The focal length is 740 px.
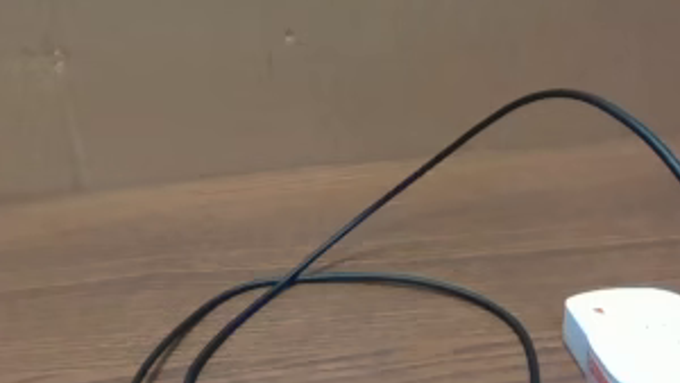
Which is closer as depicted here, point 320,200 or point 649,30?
point 320,200

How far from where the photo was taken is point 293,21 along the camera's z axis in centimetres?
58.2

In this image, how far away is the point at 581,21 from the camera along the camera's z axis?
0.60 metres

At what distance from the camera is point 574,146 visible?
24.31 inches

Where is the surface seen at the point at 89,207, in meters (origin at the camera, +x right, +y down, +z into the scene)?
(-0.208, 0.013, 0.590)

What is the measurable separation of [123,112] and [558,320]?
1.230 feet

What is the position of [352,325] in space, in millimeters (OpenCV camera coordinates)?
(6, 76, 423)

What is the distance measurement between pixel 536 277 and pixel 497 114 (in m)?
0.16

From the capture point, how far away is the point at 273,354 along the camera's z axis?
0.40m

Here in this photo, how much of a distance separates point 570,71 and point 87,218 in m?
0.40

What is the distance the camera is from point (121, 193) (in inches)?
23.94

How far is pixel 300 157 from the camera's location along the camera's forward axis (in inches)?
24.80

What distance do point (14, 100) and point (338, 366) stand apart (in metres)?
0.38

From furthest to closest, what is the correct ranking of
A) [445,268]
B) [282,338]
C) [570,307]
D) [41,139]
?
[41,139] > [445,268] > [282,338] > [570,307]

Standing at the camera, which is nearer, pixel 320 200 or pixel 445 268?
pixel 445 268

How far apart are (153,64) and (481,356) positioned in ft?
1.15

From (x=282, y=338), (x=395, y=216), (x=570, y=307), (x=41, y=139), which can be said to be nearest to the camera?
(x=570, y=307)

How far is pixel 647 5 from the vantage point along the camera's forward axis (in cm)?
60.2

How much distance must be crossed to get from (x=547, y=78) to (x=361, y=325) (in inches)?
11.78

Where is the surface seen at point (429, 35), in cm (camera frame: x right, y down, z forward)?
(6.8, -12.3, 59.6)

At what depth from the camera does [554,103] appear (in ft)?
2.07

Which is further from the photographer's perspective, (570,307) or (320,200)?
(320,200)

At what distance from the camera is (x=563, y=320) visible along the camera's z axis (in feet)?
1.37
